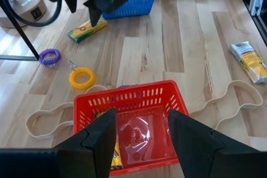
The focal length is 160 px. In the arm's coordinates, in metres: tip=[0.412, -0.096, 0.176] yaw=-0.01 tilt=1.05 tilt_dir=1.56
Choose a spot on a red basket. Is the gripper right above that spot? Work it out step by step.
Red basket: pixel (131, 96)
Where the gripper would land: (135, 163)
Gap right in the image ≈ -0.004 m
Gap up in the image ≈ 0.098 m
Image right, in the arm's axes = (cos(yaw), sin(yaw)) = (cos(-0.01), sin(-0.01)) = (1.000, -0.010)
Image up, in the arm's axes = (-sin(yaw), cos(yaw)) = (0.010, 1.000)
Move = gap right × image right + gap up × image up = -0.004 × (1.000, -0.010) + 0.098 × (0.010, 1.000) = (-0.003, 0.098) m
Target = tip + move = (0.412, -0.096) + (-0.003, 0.098) = (0.409, 0.002) m
Distance to move = √((-0.003)² + 0.098²) = 0.098 m
Lined up (within 0.02 m)? 0.098 ≥ 0.02, so no
